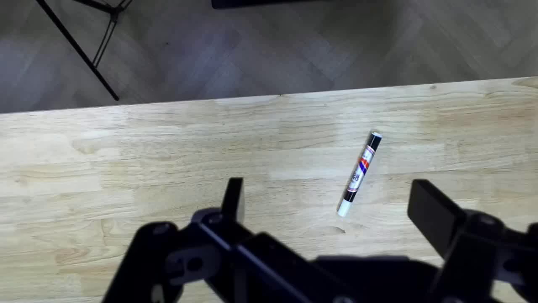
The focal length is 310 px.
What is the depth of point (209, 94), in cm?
118.0
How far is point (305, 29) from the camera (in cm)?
113.0
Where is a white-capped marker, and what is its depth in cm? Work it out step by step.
Position in the image: (359, 172)
Endpoints: (340, 215), (377, 132)
Size in pixels = √((377 - 340)² + (215 - 132)²) = 91 px
True size ≈ 14.8 cm
Depth = focal length × true size / size in pixels = 310 × 14.8 / 91 = 50.4 cm
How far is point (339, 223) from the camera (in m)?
0.52
